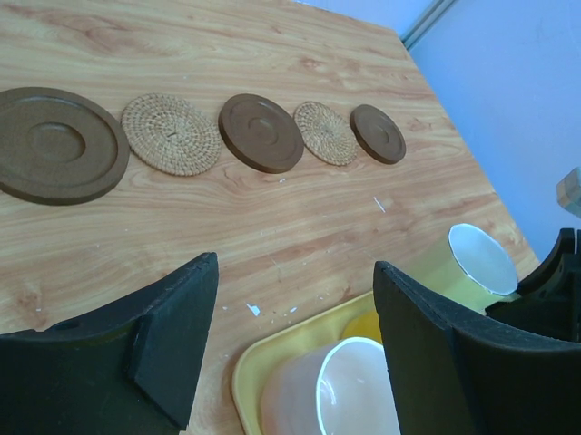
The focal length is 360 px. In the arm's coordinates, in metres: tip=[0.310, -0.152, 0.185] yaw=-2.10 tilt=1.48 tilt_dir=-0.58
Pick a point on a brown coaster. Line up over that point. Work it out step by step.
Brown coaster: pixel (64, 145)
Spot straight below the gripper: (183, 351)
Gap right in the image ≈ -0.132 m
Gap up in the image ≈ 0.143 m
Image right, in the arm's axes = (cos(yaw), sin(yaw)) = (cos(-2.10), sin(-2.10)) = (-0.505, -0.863)
Image up, in the arm's axes = (-sin(yaw), cos(yaw)) = (0.863, -0.505)
Move = gap right × image right + gap up × image up = -0.132 × (-0.505, -0.863) + 0.143 × (0.863, -0.505) = (0.190, 0.042) m
Goal = tip + move = (0.310, -0.152) + (0.190, 0.042) = (0.500, -0.110) m
Length of the move = √(0.190² + 0.042²) = 0.195 m
Lined up to begin with (within 0.02 m)? 0.195 ≥ 0.02, so no
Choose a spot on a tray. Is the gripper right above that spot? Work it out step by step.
Tray: pixel (321, 330)
Spot straight below the gripper: (183, 351)
Gap right in the image ≈ 0.131 m
Gap up in the image ≈ 0.039 m
Image right, in the arm's axes = (cos(yaw), sin(yaw)) = (cos(-2.10), sin(-2.10)) = (-0.505, -0.863)
Image up, in the arm's axes = (-sin(yaw), cos(yaw)) = (0.863, -0.505)
Move = gap right × image right + gap up × image up = 0.131 × (-0.505, -0.863) + 0.039 × (0.863, -0.505) = (-0.032, -0.133) m
Goal = tip + move = (0.310, -0.152) + (-0.032, -0.133) = (0.278, -0.285) m
Length of the move = √((-0.032)² + (-0.133)²) = 0.137 m
Lined up (within 0.02 m)? 0.137 ≥ 0.02, so no
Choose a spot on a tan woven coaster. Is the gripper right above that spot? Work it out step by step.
Tan woven coaster: pixel (172, 136)
Spot straight below the gripper: (183, 351)
Gap right in the image ≈ -0.054 m
Gap up in the image ≈ 0.199 m
Image right, in the arm's axes = (cos(yaw), sin(yaw)) = (cos(-2.10), sin(-2.10)) = (-0.505, -0.863)
Image up, in the arm's axes = (-sin(yaw), cos(yaw)) = (0.863, -0.505)
Move = gap right × image right + gap up × image up = -0.054 × (-0.505, -0.863) + 0.199 × (0.863, -0.505) = (0.199, -0.054) m
Goal = tip + move = (0.310, -0.152) + (0.199, -0.054) = (0.509, -0.206) m
Length of the move = √(0.199² + (-0.054)²) = 0.206 m
Lined up (within 0.02 m)? 0.206 ≥ 0.02, so no
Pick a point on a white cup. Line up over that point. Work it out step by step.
White cup: pixel (333, 390)
Spot straight below the gripper: (183, 351)
Gap right in the image ≈ 0.131 m
Gap up in the image ≈ -0.018 m
Image right, in the arm's axes = (cos(yaw), sin(yaw)) = (cos(-2.10), sin(-2.10)) = (-0.505, -0.863)
Image up, in the arm's axes = (-sin(yaw), cos(yaw)) = (0.863, -0.505)
Move = gap right × image right + gap up × image up = 0.131 × (-0.505, -0.863) + (-0.018) × (0.863, -0.505) = (-0.082, -0.104) m
Goal = tip + move = (0.310, -0.152) + (-0.082, -0.104) = (0.228, -0.256) m
Length of the move = √((-0.082)² + (-0.104)²) = 0.132 m
Lined up to begin with (within 0.02 m)? 0.132 ≥ 0.02, so no
